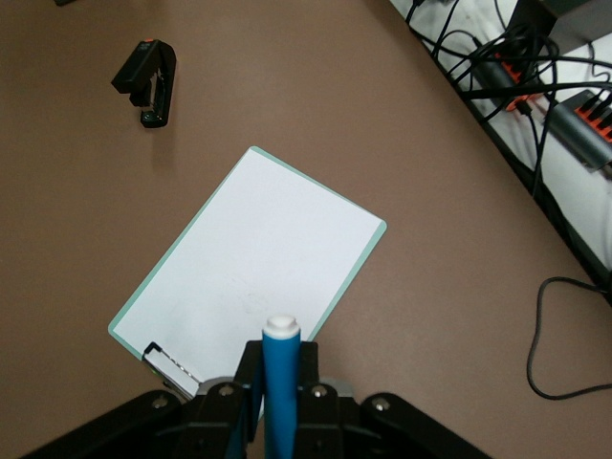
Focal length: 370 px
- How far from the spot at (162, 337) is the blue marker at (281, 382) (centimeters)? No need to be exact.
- 35 cm.
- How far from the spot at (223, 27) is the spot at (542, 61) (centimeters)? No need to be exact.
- 47 cm.
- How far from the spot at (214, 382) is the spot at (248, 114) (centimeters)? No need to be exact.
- 47 cm.
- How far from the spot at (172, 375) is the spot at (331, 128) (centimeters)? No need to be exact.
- 38 cm.
